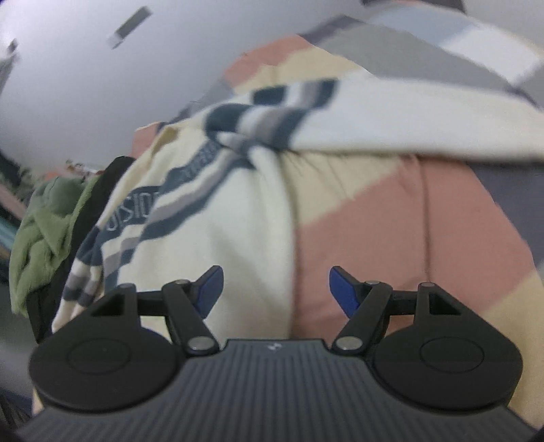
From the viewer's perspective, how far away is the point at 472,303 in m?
0.125

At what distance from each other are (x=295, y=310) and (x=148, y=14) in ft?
5.801

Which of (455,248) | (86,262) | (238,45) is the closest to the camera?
(455,248)

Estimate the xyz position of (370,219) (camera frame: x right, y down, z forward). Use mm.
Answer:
(83, 8, 209)

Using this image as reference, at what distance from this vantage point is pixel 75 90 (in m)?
1.224

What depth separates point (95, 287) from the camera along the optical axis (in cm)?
38.6

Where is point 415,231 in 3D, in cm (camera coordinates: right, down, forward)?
(11.3, 1.7, 18.0)

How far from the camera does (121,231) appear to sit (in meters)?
0.367

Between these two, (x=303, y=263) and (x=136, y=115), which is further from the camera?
(x=136, y=115)

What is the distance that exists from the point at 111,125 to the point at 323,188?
6.171ft

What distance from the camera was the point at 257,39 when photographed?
1369 mm

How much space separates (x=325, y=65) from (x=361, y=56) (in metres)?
0.075

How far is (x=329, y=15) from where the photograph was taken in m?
1.302

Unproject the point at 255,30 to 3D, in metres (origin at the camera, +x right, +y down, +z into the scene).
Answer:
(-0.126, -1.159, 1.324)

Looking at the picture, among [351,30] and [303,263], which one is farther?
[351,30]

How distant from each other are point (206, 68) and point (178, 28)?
1.142 ft

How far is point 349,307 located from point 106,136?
2049mm

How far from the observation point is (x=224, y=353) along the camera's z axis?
0.176ft

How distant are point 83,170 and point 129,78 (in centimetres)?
85.2

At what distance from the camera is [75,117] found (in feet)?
4.442

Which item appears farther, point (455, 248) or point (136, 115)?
point (136, 115)

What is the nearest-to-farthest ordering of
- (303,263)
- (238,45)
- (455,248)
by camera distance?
(455,248), (303,263), (238,45)

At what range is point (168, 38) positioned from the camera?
122.6 cm
